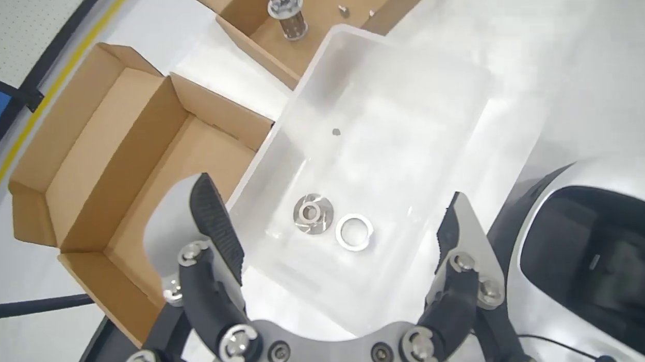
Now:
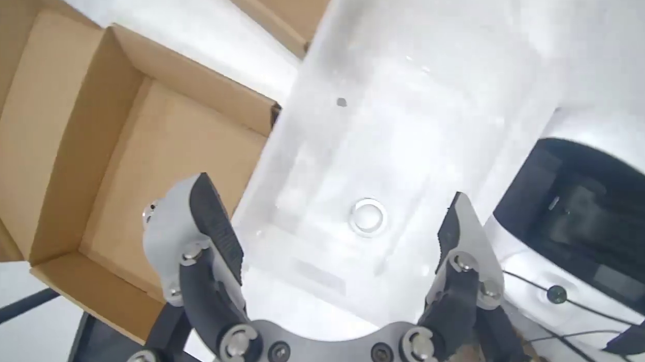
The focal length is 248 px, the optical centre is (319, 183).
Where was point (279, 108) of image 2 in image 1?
[273, 124]
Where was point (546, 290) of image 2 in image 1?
[593, 359]
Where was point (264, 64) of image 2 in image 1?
[277, 104]
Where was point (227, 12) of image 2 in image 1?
[254, 70]
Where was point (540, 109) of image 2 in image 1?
[524, 135]
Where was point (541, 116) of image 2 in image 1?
[526, 140]
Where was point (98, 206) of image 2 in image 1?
[130, 212]
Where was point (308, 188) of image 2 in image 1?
[302, 203]
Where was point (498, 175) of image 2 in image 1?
[489, 196]
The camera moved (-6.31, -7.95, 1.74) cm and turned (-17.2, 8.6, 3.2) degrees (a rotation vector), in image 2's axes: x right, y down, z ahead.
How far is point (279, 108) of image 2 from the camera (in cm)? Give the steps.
Match in image 1: (273, 124)
Lens distortion: small
Without the rotation = (273, 124) rotated by (17.2, -8.6, -3.2) degrees = (218, 36)
Parallax in y = 36 - 108 = -72 px
Pixels from centre = 36 - 183 = -147 px
Depth = (focal length * move down - pixels from centre * move ahead) / parallax = (248 * (-7.95) - (-147) * 1.74) / (-72) = (-1971.6 - (-255.78)) / (-72) = -1715.82 / (-72) = 23.8 cm
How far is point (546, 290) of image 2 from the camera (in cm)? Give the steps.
Match in image 1: (593, 359)
Lens distortion: too large to triangulate
Estimated depth ~ 53.4 cm
